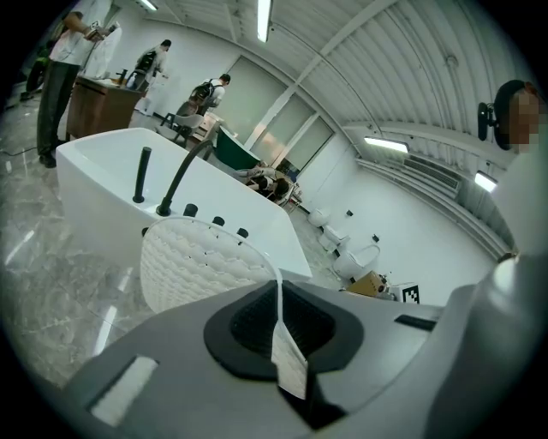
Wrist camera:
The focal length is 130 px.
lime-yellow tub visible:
0
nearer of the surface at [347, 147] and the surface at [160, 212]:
the surface at [160, 212]
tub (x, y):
[235, 152]
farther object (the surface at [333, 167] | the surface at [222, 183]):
the surface at [333, 167]
